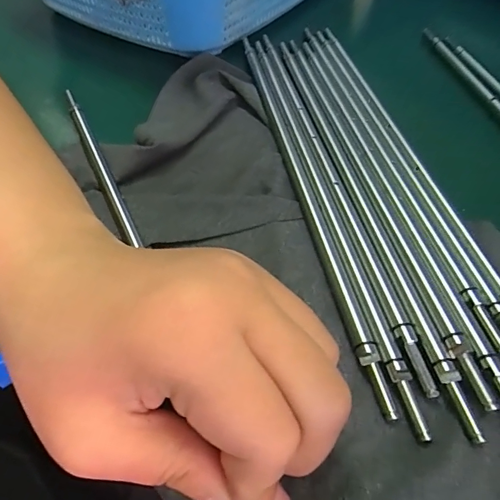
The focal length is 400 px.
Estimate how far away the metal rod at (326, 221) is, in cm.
21.3
